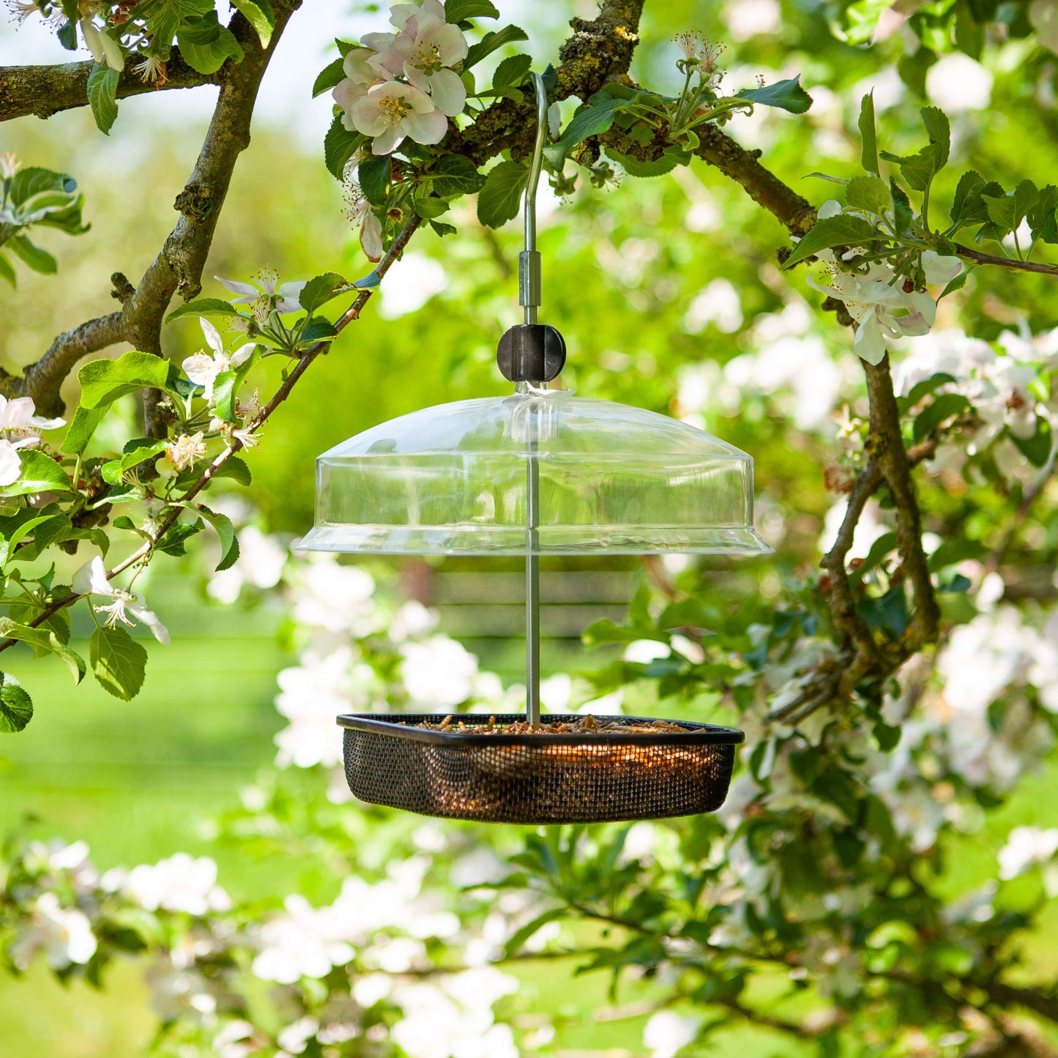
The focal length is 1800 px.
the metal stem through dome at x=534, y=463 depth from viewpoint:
0.865 m
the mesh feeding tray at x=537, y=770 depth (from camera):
0.829 m
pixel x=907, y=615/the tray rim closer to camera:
the tray rim
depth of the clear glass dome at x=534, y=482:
0.866 m
